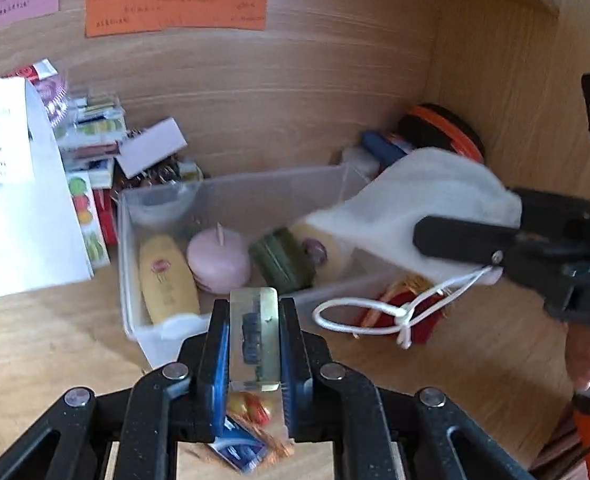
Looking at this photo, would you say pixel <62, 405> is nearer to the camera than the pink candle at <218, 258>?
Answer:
Yes.
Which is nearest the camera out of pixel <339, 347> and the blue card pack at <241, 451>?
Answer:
Between the blue card pack at <241, 451> and pixel <339, 347>, the nearer to the camera turns out to be the blue card pack at <241, 451>.
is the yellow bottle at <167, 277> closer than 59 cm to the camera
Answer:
Yes.
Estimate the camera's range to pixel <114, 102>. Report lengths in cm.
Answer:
Seen from the camera, pixel <114, 102> lies at a depth of 27.3 cm.
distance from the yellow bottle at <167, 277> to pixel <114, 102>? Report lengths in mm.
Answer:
In the real scene, the yellow bottle at <167, 277> and pixel <114, 102> are separated by 188 mm, point to point.
